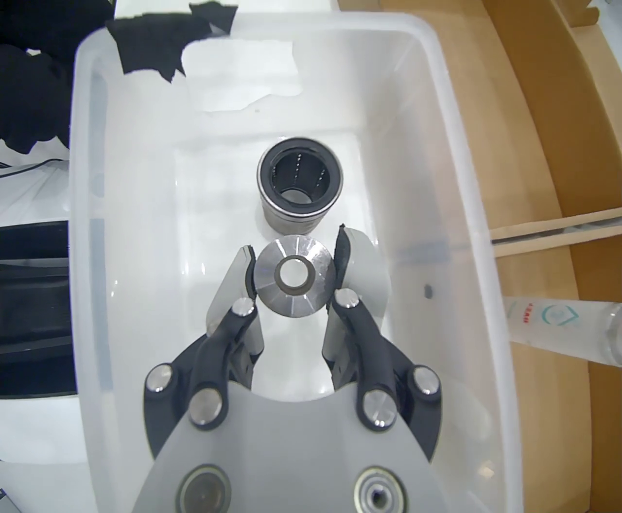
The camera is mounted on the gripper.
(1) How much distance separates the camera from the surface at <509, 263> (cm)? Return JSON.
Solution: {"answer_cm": 21.0}
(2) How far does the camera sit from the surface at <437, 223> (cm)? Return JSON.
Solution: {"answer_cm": 13.3}
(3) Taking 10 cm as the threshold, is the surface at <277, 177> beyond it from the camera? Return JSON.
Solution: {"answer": true}
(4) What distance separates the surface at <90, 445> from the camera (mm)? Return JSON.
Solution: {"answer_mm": 86}
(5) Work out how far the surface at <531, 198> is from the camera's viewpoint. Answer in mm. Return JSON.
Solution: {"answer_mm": 222}
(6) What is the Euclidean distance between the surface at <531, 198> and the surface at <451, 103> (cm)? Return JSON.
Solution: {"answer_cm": 19.0}
